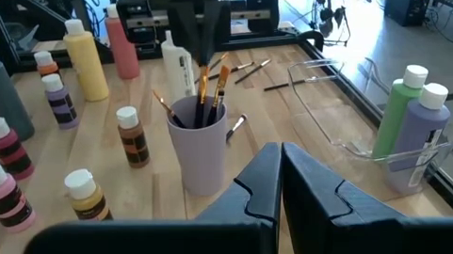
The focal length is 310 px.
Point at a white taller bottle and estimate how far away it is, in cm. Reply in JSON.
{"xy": [176, 55], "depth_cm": 53.2}
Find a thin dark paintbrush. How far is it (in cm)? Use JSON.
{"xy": [224, 73], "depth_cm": 38.9}
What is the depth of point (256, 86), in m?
0.69
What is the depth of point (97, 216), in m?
0.35
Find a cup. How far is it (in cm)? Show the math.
Location: (199, 144)
Opposite edges: (173, 145), (225, 145)
Apparent span = 225 - 173 = 52 px
Real span ~ 6.7 cm
Depth = focal length * real span / apparent span = 310 * 6.7 / 52 = 39.9 cm
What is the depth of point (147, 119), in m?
0.58
